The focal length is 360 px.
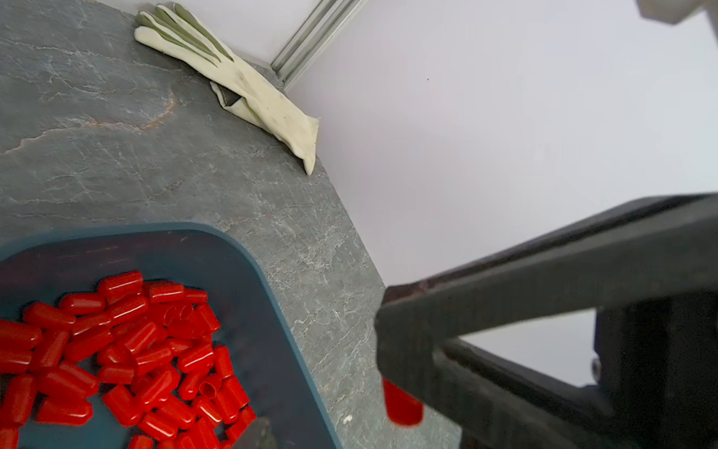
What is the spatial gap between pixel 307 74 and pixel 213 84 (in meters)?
0.239

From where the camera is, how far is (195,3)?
0.483m

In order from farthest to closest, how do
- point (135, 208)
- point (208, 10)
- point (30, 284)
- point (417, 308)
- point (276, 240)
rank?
point (208, 10) > point (276, 240) > point (135, 208) > point (30, 284) > point (417, 308)

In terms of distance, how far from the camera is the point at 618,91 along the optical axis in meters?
0.441

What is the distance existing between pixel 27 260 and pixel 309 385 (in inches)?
6.74

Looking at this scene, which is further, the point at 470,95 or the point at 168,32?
the point at 470,95

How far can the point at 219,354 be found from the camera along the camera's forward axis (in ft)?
0.874

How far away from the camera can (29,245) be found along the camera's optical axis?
16.8 centimetres

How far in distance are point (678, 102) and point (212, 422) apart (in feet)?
1.839

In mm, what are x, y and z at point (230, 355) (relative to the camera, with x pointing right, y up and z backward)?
(-99, -95, -276)

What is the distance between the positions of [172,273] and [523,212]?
17.28 inches

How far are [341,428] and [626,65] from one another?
505mm

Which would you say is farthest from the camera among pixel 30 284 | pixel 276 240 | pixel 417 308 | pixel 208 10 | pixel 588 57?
pixel 208 10

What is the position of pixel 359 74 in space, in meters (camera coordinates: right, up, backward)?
(0.001, 0.232, -0.601)

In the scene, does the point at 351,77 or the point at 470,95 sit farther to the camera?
the point at 351,77

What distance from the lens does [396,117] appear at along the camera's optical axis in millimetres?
574

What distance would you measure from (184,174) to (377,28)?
15.48 inches

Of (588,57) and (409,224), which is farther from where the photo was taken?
(409,224)

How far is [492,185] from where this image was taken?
0.518m

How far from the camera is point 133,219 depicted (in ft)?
0.937

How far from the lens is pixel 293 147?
1.632ft

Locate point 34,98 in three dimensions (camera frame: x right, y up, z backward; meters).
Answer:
(-0.247, 0.090, -0.278)

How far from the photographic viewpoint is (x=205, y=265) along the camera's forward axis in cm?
26.8
